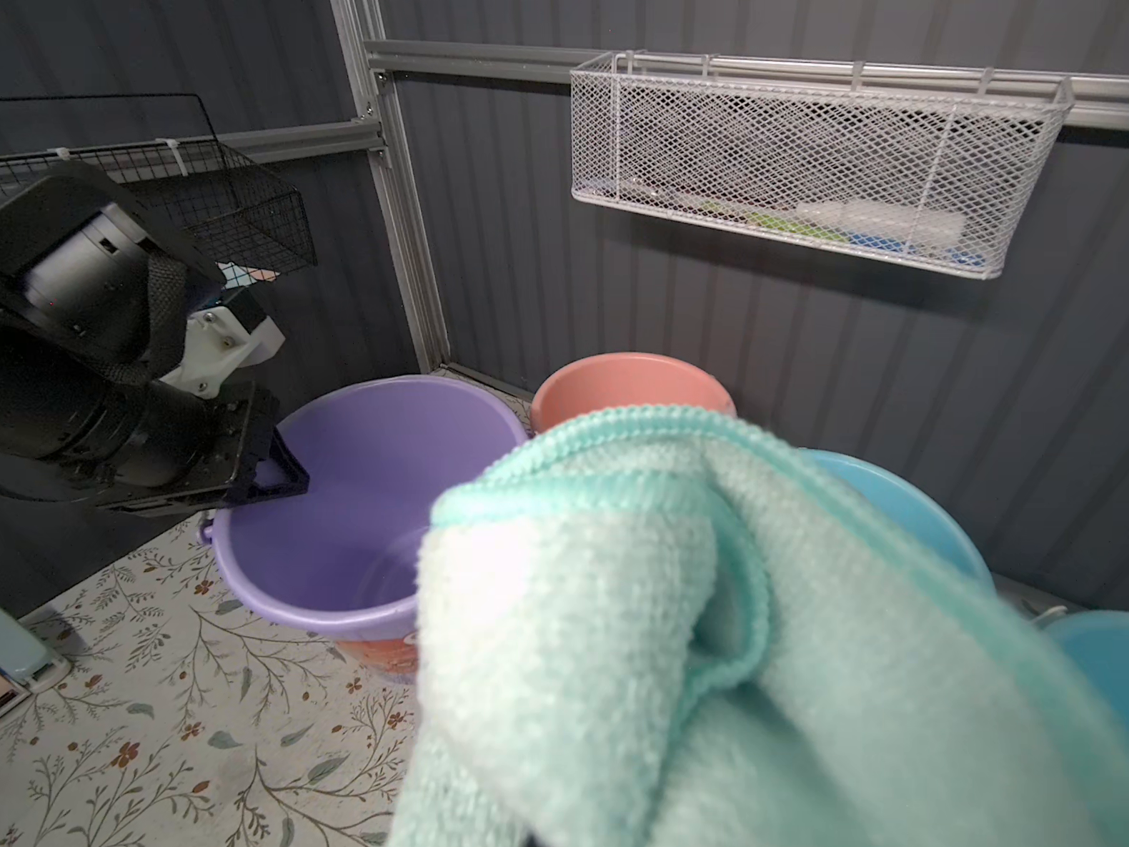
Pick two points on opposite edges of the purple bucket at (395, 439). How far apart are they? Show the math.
Physical span: about 20.6 cm
Edges: (299, 628), (418, 376)
Apparent span = sqrt((418 - 299)^2 + (628 - 376)^2) = 279 px
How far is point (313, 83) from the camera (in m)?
0.661
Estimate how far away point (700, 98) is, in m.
0.459
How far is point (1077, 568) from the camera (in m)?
0.549
